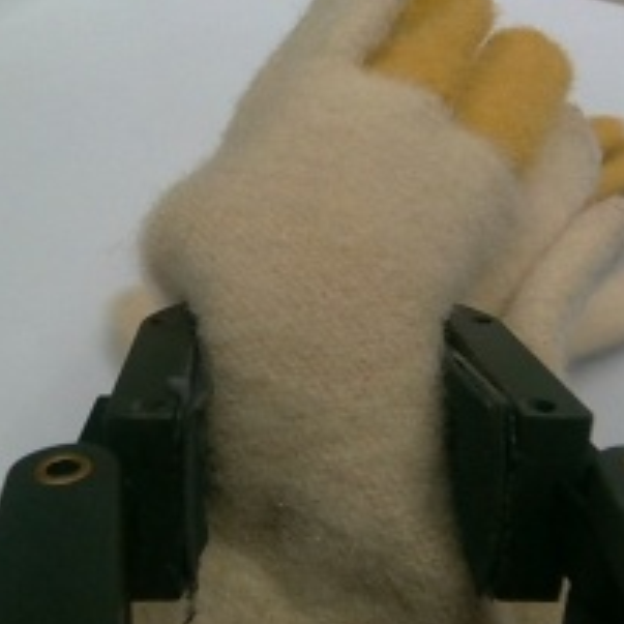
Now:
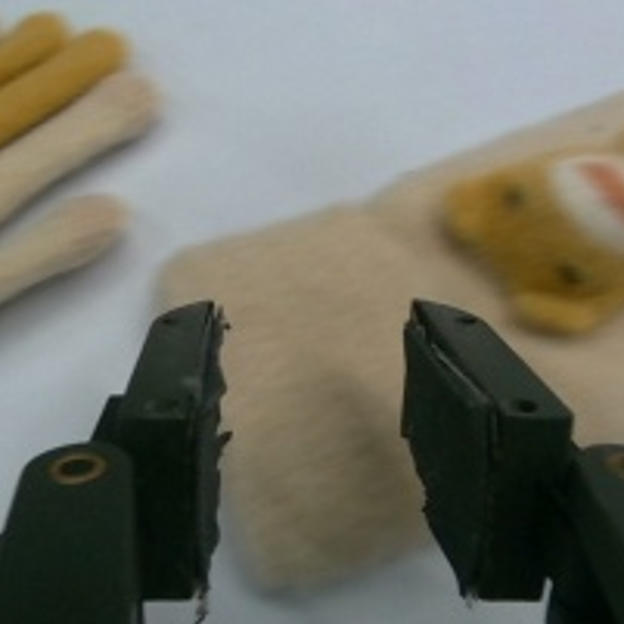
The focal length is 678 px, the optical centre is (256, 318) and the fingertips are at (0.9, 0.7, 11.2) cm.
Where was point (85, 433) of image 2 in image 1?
[72, 435]
